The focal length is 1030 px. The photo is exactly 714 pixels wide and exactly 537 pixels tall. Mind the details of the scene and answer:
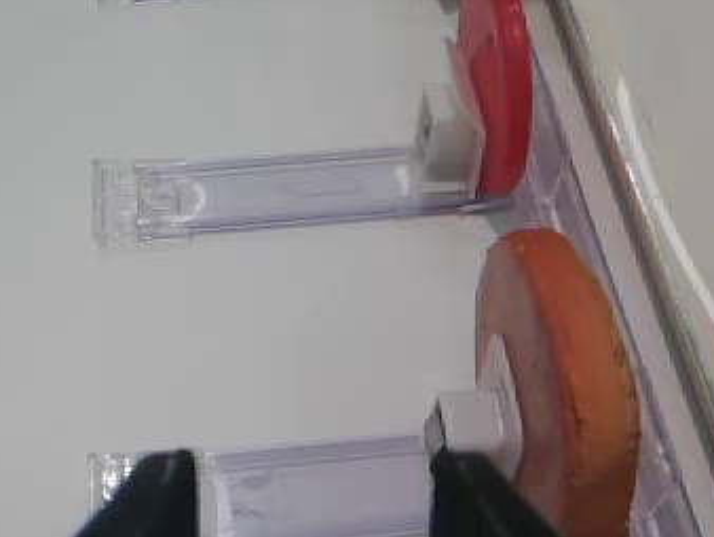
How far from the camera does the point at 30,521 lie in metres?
0.32

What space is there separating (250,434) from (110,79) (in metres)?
0.18

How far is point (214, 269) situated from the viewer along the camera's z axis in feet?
1.25

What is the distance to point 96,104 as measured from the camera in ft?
1.41

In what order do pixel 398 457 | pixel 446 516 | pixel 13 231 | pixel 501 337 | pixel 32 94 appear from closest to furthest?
pixel 446 516, pixel 501 337, pixel 398 457, pixel 13 231, pixel 32 94

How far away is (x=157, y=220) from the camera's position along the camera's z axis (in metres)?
0.40

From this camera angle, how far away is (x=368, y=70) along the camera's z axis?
44.5 centimetres

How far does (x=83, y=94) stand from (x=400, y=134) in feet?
0.44

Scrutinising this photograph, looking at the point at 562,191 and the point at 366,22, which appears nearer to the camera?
the point at 562,191

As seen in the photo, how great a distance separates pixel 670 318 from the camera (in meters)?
0.38

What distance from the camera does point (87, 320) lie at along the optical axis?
1.206 feet

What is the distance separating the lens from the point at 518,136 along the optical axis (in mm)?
356

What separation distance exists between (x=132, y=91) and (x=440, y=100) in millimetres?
137

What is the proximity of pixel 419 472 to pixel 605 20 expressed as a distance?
23.6 centimetres

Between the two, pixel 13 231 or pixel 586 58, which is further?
pixel 586 58

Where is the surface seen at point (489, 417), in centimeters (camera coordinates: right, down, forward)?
(3.8, 4.3, 30.0)

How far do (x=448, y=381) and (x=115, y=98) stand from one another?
0.19 metres

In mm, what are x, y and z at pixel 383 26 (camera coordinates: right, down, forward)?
(12, -108, 461)

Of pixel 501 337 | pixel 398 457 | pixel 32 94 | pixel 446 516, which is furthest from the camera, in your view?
pixel 32 94

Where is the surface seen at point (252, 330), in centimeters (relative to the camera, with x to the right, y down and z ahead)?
(-3.7, 2.2, 36.8)

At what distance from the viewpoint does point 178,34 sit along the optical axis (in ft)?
1.49

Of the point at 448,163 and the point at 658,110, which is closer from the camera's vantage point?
the point at 448,163

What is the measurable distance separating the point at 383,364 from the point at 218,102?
0.465 feet
